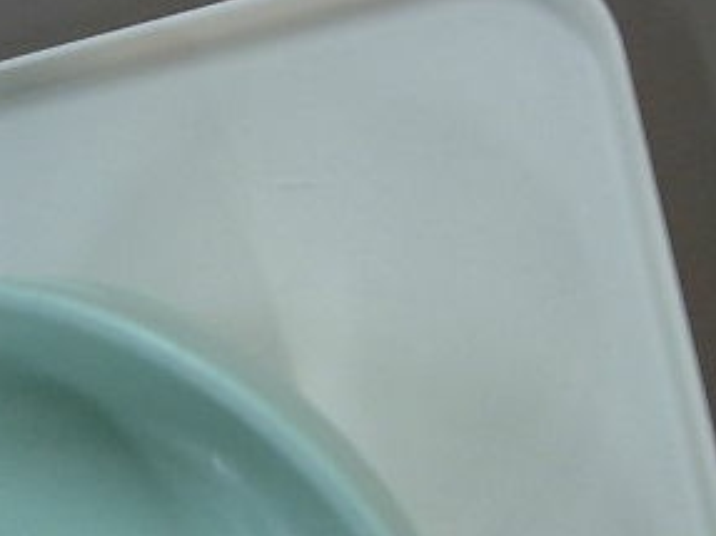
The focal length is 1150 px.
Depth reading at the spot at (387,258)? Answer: ~29.2 centimetres
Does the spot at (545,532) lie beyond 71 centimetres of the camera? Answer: no
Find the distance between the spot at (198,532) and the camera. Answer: ~22.2 centimetres
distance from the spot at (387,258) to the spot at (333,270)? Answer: ~1.5 centimetres
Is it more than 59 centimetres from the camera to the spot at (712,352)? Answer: no
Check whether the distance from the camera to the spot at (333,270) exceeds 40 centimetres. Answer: no
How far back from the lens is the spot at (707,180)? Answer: ~26.7 centimetres
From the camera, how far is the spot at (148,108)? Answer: ~30.6 centimetres
